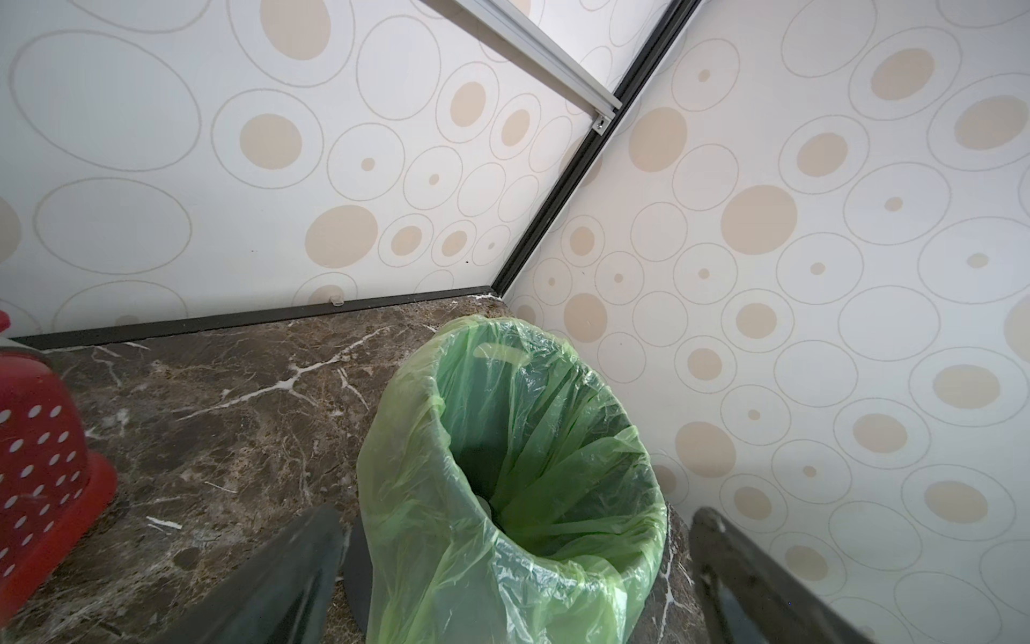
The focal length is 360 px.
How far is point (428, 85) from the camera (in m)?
0.45
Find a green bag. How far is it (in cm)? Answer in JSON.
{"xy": [499, 421], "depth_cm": 37.0}
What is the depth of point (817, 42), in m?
0.53
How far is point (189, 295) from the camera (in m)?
0.43
